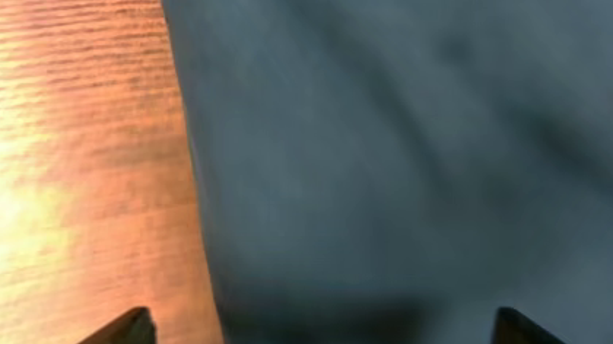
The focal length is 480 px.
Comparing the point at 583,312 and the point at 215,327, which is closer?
the point at 215,327

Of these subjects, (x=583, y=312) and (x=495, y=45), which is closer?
(x=495, y=45)

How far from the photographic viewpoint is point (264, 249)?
134 mm

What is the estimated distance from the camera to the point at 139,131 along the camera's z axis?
12.3 centimetres

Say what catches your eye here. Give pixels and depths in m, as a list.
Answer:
- blue fabric (473, 120): 0.146 m

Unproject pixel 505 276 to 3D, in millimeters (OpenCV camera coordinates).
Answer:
(68, 36, 159)

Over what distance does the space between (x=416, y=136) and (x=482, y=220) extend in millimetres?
38

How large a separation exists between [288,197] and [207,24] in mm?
51

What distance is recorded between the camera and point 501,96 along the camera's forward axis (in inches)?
5.77

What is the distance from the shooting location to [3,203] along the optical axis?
0.117 m

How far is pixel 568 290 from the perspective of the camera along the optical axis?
0.552 ft

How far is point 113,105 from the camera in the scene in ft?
0.395

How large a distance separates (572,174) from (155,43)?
0.460 ft

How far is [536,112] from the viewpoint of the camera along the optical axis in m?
0.151

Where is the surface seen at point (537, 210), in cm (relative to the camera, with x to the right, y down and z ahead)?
(8.0, 1.3, 15.9)

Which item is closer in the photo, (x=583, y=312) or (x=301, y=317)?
(x=301, y=317)

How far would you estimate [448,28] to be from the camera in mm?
138
